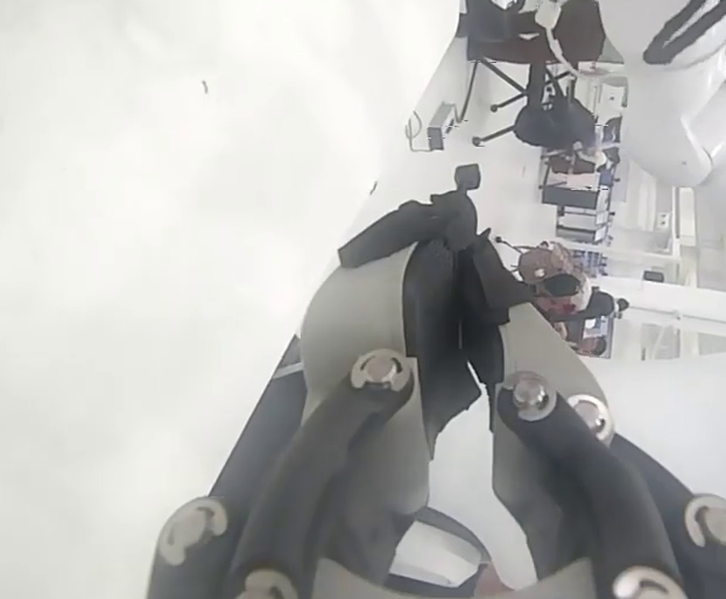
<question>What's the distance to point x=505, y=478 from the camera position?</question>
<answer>9.1 centimetres or so.</answer>
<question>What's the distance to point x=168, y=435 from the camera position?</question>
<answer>36.8 centimetres or so.</answer>
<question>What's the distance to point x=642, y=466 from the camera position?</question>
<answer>7.5 centimetres or so.</answer>
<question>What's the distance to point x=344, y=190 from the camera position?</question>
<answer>50.8 centimetres or so.</answer>
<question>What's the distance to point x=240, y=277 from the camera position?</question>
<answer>40.0 centimetres or so.</answer>
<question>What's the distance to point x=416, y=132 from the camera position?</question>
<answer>238.0 centimetres or so.</answer>
